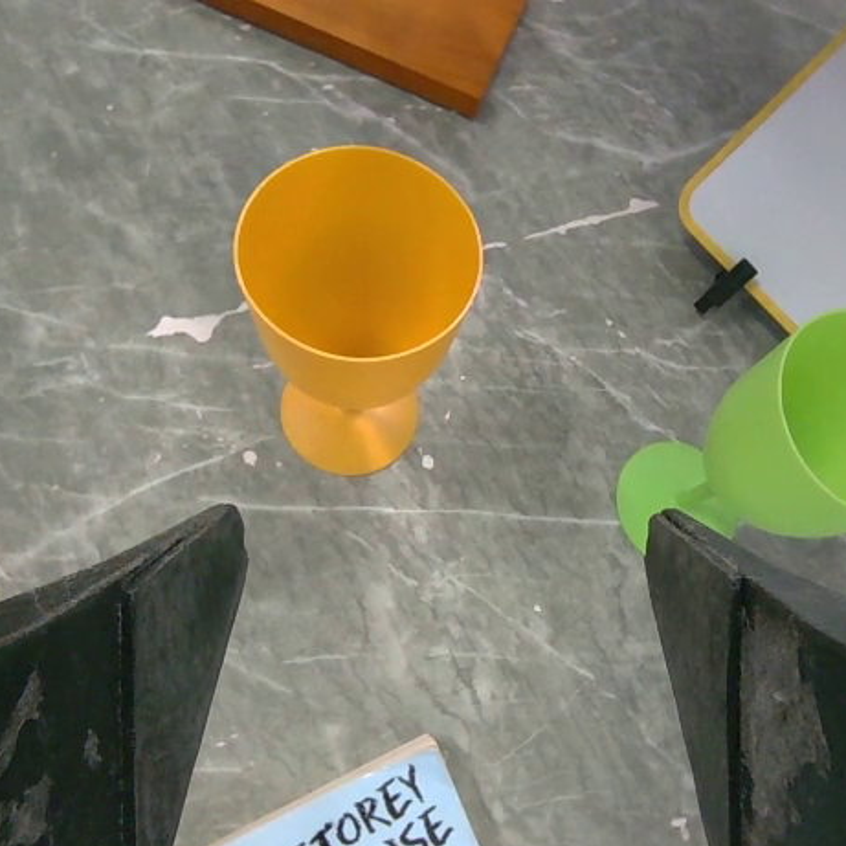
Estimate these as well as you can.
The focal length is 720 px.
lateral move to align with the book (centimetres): left by 3
